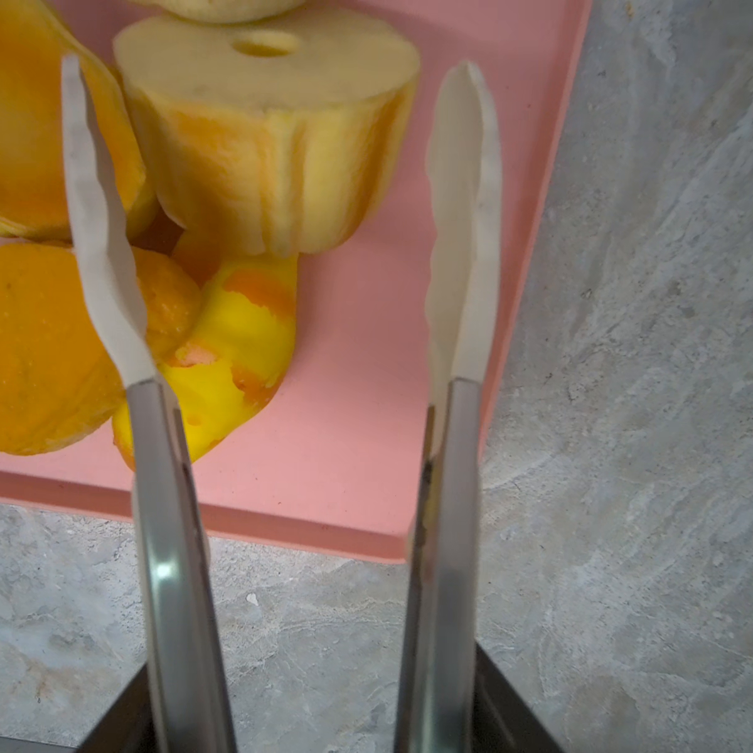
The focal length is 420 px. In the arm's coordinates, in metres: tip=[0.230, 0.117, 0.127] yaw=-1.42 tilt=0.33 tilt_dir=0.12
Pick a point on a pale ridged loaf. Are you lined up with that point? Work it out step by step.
Pale ridged loaf: pixel (270, 144)
Where the gripper would land: (308, 482)
Gap right in the image ~ -0.010 m
Gap up in the image ~ 0.109 m
Image right, in the arm's axes = (cos(yaw), sin(yaw)) = (cos(-1.42), sin(-1.42)) = (0.150, -0.989)
Image up, in the arm's axes = (-sin(yaw), cos(yaw)) = (0.989, 0.150)
Move = gap right * image right + gap up * image up = -0.010 * (0.150, -0.989) + 0.109 * (0.989, 0.150) = (0.106, 0.026) m
New position = tip + move = (0.230, 0.117) + (0.106, 0.026) = (0.336, 0.143) m
Length of the move = sqrt(0.106**2 + 0.026**2) = 0.109 m
Lined up (within 0.02 m)? 0.109 >= 0.02, so no
